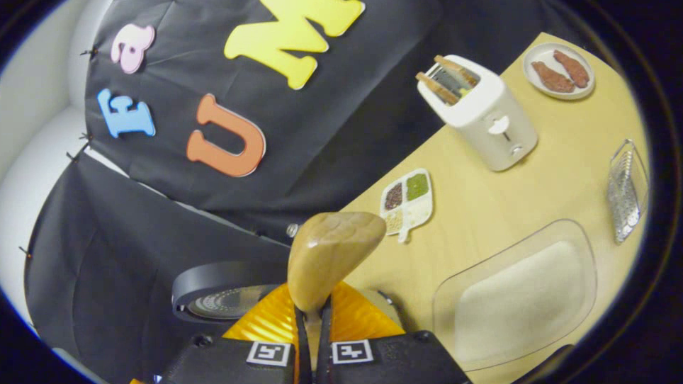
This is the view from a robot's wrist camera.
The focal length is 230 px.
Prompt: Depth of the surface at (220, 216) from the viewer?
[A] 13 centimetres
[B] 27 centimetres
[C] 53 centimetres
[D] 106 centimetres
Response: D

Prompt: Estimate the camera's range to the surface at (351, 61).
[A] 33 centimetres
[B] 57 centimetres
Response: B

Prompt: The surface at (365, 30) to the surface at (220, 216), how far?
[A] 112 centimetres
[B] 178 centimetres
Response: A

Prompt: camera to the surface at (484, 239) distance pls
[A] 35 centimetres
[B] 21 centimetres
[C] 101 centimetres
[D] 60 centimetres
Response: A

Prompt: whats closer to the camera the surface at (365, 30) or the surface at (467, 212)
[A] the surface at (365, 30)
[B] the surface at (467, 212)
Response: B

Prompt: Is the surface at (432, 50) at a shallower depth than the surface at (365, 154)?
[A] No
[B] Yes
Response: B

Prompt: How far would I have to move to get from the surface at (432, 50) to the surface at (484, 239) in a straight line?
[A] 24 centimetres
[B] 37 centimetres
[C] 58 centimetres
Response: C

